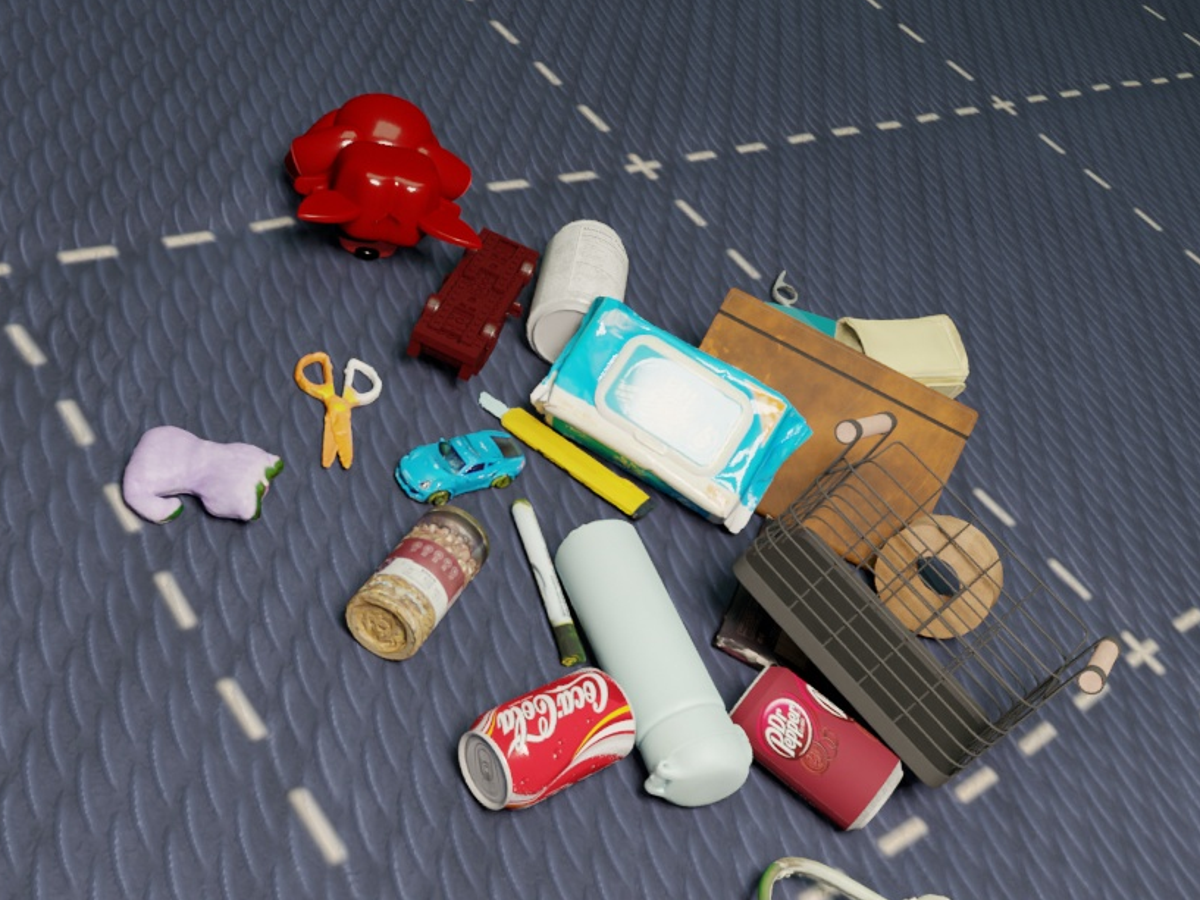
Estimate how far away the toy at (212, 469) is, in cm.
93.3
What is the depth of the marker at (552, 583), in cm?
98.4
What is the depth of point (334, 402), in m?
1.03
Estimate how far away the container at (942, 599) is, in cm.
96.2
